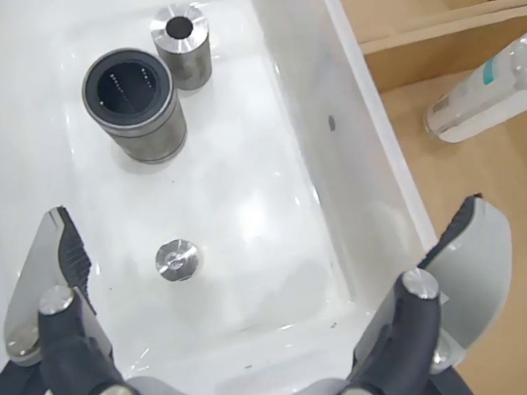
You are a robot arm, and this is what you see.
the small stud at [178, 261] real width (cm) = 2.5
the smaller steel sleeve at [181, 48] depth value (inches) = 8.4
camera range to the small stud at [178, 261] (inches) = 7.5
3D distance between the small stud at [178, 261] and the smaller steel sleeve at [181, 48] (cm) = 13.5
